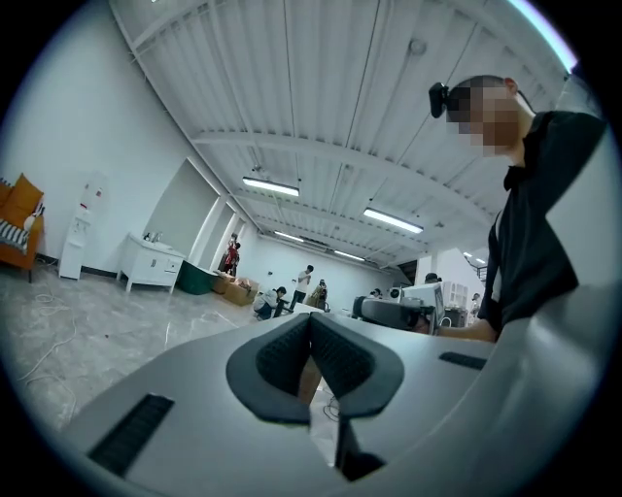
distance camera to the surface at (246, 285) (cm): 373.3
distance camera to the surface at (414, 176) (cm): 169.2
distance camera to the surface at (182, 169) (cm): 223.5
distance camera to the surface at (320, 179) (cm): 260.3
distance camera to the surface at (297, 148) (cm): 180.3
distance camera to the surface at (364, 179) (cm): 223.5
